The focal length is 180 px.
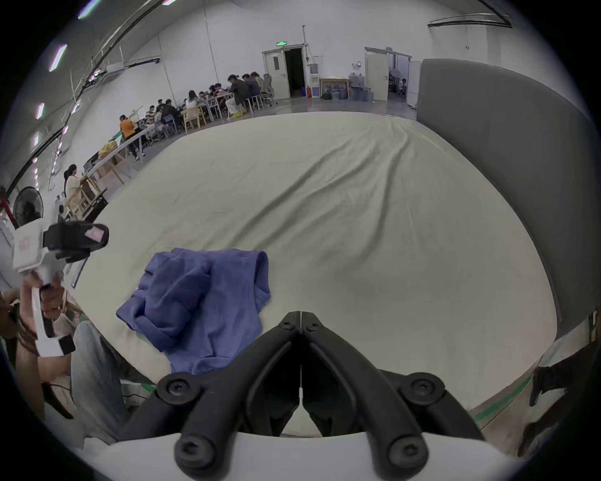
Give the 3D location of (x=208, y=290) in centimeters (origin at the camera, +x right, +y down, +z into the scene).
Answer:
(-15.0, 8.1, 26.1)

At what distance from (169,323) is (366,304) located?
0.29 metres

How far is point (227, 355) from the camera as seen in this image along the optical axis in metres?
0.20

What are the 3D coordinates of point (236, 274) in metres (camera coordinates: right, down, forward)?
(-0.104, 0.054, 0.274)

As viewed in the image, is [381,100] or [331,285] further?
[381,100]

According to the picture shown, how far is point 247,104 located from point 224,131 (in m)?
4.36

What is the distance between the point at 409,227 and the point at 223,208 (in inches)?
16.47

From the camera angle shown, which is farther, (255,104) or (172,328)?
(255,104)

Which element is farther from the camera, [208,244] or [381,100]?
[381,100]

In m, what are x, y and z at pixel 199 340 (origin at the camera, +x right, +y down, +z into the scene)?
(-0.152, 0.149, 0.212)

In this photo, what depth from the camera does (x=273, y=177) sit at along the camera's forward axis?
0.46 meters

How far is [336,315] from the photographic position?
23.0cm

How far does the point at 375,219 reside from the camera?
0.33 metres

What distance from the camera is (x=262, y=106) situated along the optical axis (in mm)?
4365

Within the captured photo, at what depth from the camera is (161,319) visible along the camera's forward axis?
19.4 centimetres

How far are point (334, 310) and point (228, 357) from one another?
16.2 cm

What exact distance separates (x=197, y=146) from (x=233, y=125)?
1.164ft

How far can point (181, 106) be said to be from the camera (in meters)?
3.80

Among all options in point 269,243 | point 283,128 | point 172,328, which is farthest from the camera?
point 283,128

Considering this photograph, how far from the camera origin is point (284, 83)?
4890mm

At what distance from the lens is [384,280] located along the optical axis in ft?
0.83

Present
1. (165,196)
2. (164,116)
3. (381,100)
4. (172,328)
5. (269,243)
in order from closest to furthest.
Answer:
(172,328), (269,243), (165,196), (164,116), (381,100)

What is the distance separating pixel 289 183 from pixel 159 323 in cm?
40.3
